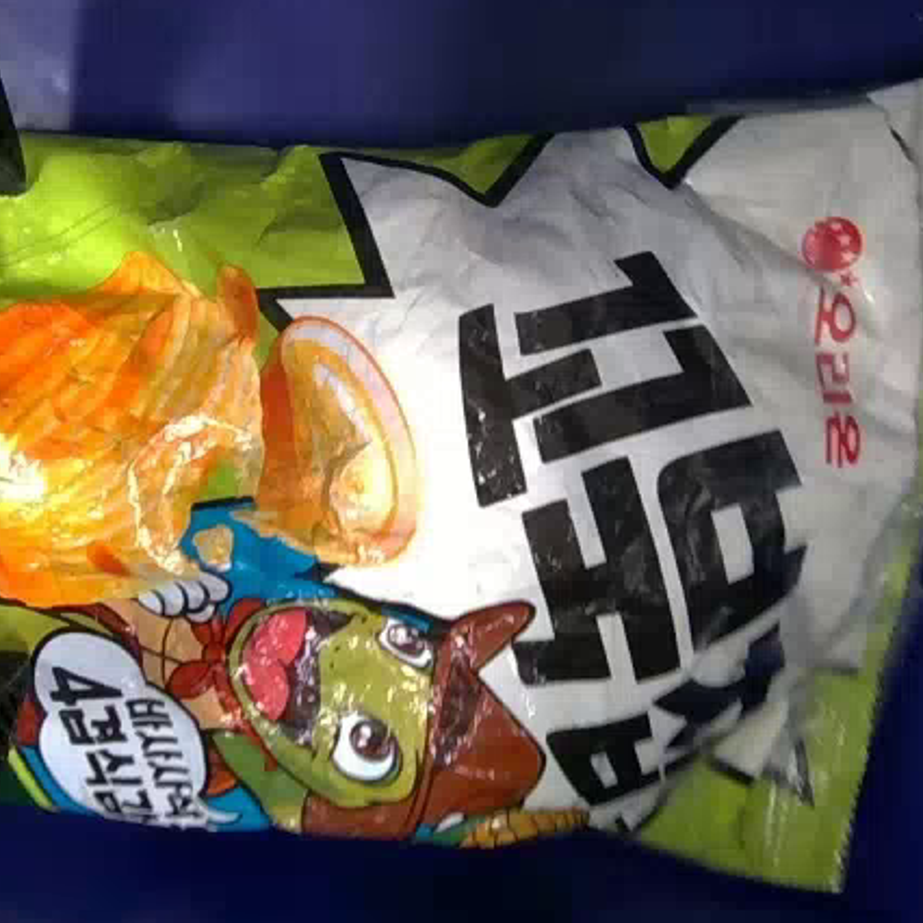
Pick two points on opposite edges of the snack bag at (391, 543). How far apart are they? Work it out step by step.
Physical span ≈ 13.5 cm
Edges: (375, 836), (413, 154)
Span in pixels = √((413 − 375)² + (836 − 154)²) = 683 px
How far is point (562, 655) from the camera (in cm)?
15.8
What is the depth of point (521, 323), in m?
0.15
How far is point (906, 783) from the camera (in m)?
0.18
